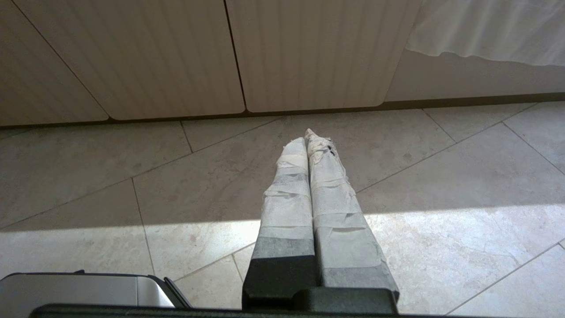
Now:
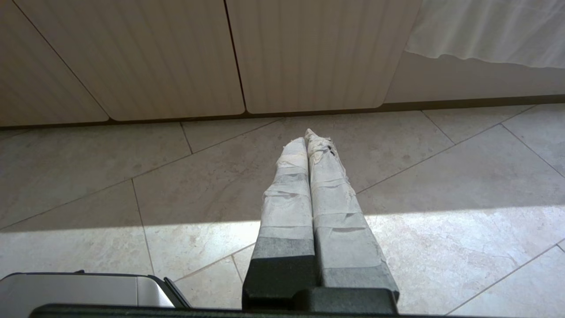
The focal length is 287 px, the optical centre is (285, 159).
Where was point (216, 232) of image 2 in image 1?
[217, 231]
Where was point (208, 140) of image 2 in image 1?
[208, 139]
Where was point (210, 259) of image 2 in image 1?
[210, 259]
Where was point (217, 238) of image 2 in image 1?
[217, 237]
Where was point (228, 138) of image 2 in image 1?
[228, 137]
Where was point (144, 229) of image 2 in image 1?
[144, 229]
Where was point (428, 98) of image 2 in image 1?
[429, 97]
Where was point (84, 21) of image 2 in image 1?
[83, 20]
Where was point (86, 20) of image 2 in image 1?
[85, 19]
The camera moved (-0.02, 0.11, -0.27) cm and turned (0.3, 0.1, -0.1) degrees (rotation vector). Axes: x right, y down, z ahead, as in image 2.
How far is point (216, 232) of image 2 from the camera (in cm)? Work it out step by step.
Match in image 1: (217, 231)
Lens distortion: small
With the camera's turn undone = (217, 231) rotated by (-0.3, -0.1, 0.1) degrees = (216, 233)
Shift in y = 233 - 232 = 1 px, too small to triangulate
Depth by eye ≈ 73.7 cm
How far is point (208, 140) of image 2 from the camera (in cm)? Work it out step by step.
Match in image 1: (208, 139)
Lens distortion: small
With the camera's turn undone = (208, 139) rotated by (-0.3, -0.1, 0.1) degrees = (208, 140)
Shift in x = 208 - 208 = 0 px, too small to triangulate
Depth by eye ≈ 89.7 cm
